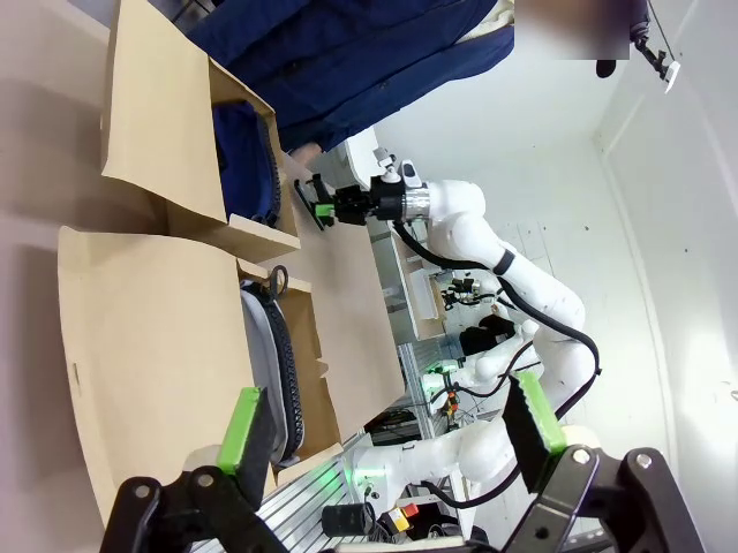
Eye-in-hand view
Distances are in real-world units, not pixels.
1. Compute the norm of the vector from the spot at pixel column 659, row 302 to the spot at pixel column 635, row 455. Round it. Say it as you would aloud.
three hundred eighty-one centimetres
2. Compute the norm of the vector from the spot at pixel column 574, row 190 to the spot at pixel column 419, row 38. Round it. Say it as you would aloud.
three hundred forty-one centimetres
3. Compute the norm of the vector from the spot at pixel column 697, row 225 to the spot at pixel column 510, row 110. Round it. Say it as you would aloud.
one hundred seventy-three centimetres
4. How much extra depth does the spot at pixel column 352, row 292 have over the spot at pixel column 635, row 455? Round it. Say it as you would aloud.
ninety-two centimetres
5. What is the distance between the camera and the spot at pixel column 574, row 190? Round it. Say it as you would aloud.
three hundred fifty-one centimetres
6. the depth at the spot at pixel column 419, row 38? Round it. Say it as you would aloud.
sixty-six centimetres
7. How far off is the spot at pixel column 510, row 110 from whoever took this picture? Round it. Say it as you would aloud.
three hundred six centimetres
